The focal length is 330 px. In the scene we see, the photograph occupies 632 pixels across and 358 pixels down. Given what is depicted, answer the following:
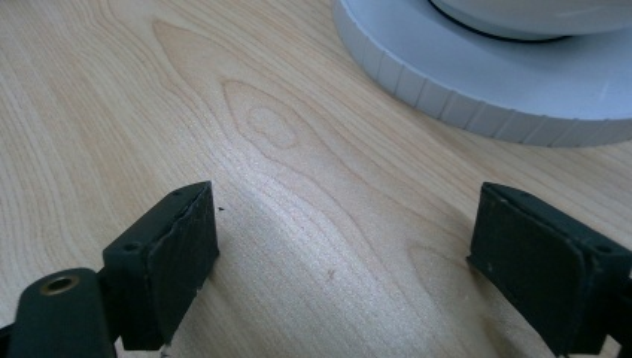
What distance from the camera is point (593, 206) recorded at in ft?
0.35

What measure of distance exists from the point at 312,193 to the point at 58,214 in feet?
0.28

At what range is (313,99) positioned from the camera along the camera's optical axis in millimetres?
130

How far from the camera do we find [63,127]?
124 mm

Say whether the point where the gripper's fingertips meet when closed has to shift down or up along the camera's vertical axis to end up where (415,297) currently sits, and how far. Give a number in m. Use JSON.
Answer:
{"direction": "down", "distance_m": 0.028}

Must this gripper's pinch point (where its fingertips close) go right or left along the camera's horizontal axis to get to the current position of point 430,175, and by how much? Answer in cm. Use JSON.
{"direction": "right", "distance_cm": 3.1}

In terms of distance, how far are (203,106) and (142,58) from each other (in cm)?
4.3

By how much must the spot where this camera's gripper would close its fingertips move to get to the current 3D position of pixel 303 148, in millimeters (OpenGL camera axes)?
(-13, 18, -6)

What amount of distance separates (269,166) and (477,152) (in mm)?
75

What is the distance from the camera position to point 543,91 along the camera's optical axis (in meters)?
0.11

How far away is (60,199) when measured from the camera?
109 mm

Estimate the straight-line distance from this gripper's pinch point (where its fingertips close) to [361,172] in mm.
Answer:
11

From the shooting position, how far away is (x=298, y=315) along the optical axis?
0.297ft

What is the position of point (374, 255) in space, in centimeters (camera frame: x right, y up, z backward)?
(1.8, -2.3, -9.9)

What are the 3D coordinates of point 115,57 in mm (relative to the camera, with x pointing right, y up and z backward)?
(-89, 54, -143)

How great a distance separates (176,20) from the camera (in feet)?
0.51

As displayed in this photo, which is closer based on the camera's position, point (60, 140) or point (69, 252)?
point (69, 252)

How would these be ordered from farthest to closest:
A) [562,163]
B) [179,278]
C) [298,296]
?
[562,163]
[298,296]
[179,278]

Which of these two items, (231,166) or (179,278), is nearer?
(179,278)

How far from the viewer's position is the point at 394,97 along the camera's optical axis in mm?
130

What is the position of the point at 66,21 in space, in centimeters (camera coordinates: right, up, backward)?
(-12.0, 7.6, -15.5)

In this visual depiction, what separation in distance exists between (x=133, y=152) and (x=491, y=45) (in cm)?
14.2

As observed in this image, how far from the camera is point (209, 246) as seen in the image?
8.7 centimetres

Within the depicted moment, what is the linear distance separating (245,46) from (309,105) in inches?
1.79

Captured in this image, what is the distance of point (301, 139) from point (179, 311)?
71 mm

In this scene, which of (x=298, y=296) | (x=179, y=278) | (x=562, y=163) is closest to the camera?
(x=179, y=278)

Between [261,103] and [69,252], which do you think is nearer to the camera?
[69,252]
